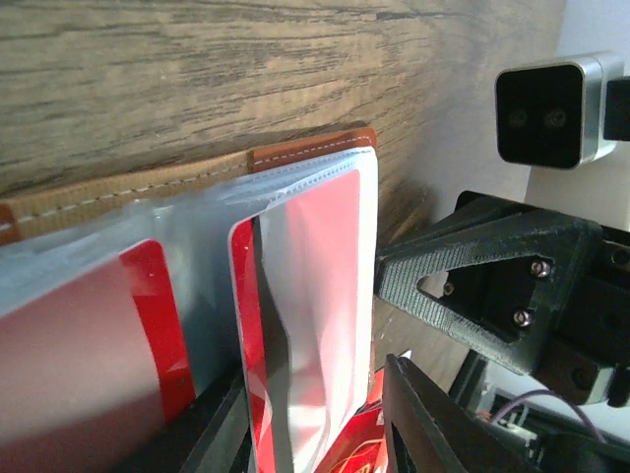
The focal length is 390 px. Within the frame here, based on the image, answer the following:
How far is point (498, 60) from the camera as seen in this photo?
9.32 inches

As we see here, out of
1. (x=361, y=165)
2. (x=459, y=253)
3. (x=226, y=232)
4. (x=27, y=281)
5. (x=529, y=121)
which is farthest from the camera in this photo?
(x=529, y=121)

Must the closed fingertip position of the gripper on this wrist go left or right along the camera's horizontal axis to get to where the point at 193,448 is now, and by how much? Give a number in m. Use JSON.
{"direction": "left", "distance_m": 0.019}

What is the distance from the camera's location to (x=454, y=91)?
18.5cm

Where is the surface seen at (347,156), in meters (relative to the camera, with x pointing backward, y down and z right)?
(-0.105, -0.023, 0.008)

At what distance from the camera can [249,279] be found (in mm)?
76

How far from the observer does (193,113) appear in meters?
0.071

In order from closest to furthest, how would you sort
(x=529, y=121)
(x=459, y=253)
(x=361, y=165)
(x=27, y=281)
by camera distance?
(x=27, y=281)
(x=361, y=165)
(x=459, y=253)
(x=529, y=121)

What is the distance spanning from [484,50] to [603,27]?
1.152 feet

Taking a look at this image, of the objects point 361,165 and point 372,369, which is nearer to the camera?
point 361,165

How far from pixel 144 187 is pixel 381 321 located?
5.11 inches

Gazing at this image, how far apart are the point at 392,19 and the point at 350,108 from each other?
0.036 metres

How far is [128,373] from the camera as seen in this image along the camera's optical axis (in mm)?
61

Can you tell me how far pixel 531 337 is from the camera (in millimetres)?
149

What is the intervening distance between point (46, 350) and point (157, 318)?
16mm

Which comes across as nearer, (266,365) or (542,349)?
(266,365)

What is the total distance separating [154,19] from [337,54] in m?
0.054

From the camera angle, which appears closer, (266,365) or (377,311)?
(266,365)

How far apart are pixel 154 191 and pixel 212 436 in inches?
1.69

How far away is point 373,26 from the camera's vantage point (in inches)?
4.50

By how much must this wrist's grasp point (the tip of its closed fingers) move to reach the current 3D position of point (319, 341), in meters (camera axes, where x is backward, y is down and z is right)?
(-0.012, -0.007, -0.001)

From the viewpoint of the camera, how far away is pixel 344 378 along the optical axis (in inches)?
4.90

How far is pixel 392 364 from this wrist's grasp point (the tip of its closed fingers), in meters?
0.018

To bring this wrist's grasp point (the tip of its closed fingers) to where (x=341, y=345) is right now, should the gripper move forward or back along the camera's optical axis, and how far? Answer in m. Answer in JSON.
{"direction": "forward", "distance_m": 0.023}

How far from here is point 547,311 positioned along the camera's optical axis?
0.147m

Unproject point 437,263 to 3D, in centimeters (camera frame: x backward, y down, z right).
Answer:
(-13.8, 0.8, 4.2)

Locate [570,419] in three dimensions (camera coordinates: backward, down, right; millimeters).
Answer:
(-622, 292, 410)
